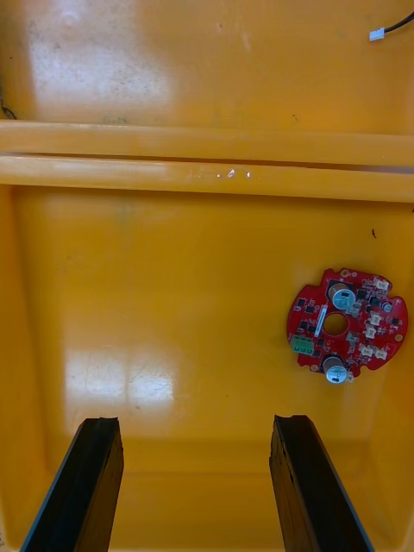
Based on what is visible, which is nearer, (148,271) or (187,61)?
(187,61)

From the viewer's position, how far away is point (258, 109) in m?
0.226

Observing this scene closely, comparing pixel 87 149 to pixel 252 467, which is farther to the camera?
pixel 252 467

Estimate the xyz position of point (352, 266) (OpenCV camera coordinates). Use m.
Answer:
(0.119, -0.001, 0.261)

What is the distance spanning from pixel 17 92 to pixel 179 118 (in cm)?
10.7

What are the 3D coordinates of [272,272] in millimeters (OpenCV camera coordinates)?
(56, 4, 261)

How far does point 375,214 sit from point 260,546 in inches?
10.74

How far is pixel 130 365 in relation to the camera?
11.17 inches

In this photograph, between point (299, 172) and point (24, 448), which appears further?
point (24, 448)

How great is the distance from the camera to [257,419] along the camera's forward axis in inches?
12.00

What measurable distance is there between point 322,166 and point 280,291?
114mm

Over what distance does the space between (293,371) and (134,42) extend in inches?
10.74

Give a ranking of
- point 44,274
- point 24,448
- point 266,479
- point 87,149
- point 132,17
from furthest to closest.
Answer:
point 266,479
point 24,448
point 44,274
point 132,17
point 87,149

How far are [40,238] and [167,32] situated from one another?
0.538ft

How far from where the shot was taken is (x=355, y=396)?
0.985ft

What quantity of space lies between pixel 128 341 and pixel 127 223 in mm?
98

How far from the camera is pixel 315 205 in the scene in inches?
9.68

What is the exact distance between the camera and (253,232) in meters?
0.251

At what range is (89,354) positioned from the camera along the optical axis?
0.280 meters

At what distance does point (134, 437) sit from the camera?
307 mm

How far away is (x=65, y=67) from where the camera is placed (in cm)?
21.5

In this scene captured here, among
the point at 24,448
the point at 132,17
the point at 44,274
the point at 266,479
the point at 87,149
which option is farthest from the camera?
the point at 266,479

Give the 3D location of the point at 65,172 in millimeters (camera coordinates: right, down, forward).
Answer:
(-68, -49, 173)
